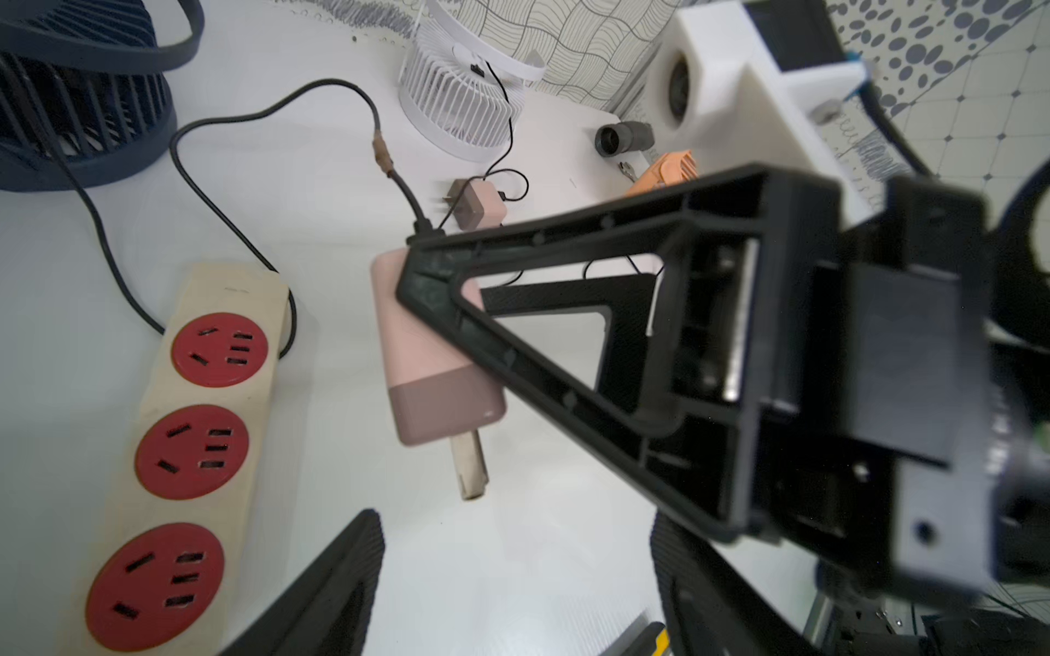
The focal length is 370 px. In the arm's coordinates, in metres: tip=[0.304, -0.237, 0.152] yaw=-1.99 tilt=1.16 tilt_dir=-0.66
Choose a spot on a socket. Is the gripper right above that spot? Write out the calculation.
Socket: at (191, 454)
Going straight down, the gripper lands at: (391, 568)
Offset right in the picture ≈ -0.095 m
Offset up in the picture ≈ 0.032 m
Picture right, in the arm's axes = (cos(yaw), sin(yaw)) = (cos(-1.99), sin(-1.99)) = (-0.407, -0.913)
Picture up, in the arm's axes = (-sin(yaw), cos(yaw)) = (0.913, -0.407)
Move = offset right × picture right + offset up × picture up = -0.095 × (-0.407, -0.913) + 0.032 × (0.913, -0.407) = (0.068, 0.074) m
Target = tip + move = (0.304, -0.237) + (0.068, 0.074) = (0.372, -0.163) m
Length of the move = √(0.068² + 0.074²) = 0.100 m
Lined up (within 0.02 m)? 0.100 ≥ 0.02, so no
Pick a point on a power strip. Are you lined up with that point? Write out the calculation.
Power strip: at (155, 591)
Going straight down, the gripper lands at: (391, 568)
Offset right in the picture ≈ -0.088 m
Offset up in the picture ≈ -0.011 m
Picture right, in the arm's axes = (cos(yaw), sin(yaw)) = (cos(-1.99), sin(-1.99)) = (-0.407, -0.913)
Picture up, in the arm's axes = (-sin(yaw), cos(yaw)) = (0.913, -0.407)
Move = offset right × picture right + offset up × picture up = -0.088 × (-0.407, -0.913) + (-0.011) × (0.913, -0.407) = (0.026, 0.085) m
Target = tip + move = (0.304, -0.237) + (0.026, 0.085) = (0.330, -0.152) m
Length of the move = √(0.026² + 0.085²) = 0.089 m
Lined up (within 0.02 m)? 0.089 ≥ 0.02, so no
